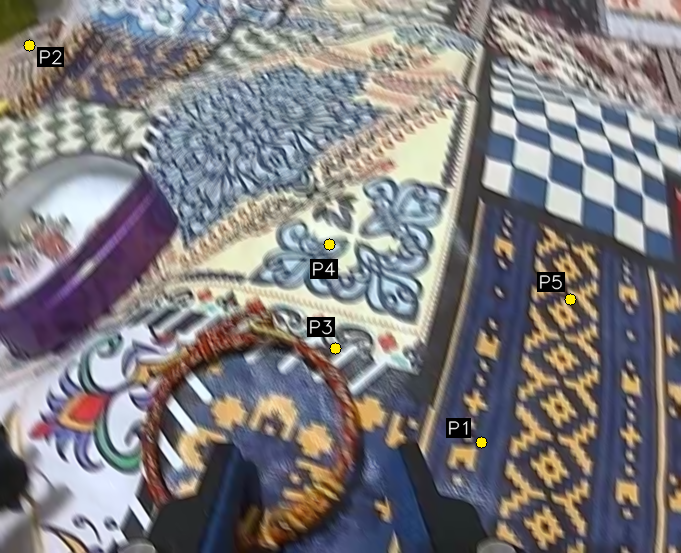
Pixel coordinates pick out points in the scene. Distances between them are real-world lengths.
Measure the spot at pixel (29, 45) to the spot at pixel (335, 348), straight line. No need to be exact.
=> 105 cm or so.
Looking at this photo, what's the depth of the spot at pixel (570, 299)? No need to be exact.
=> Roughly 16 cm from the viewpoint.
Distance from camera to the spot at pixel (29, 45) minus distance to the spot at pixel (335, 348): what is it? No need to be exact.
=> The spot at pixel (29, 45) sits 68 cm further back.
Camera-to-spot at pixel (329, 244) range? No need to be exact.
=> Close to 16 cm.
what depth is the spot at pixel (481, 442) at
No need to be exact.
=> Close to 12 cm.
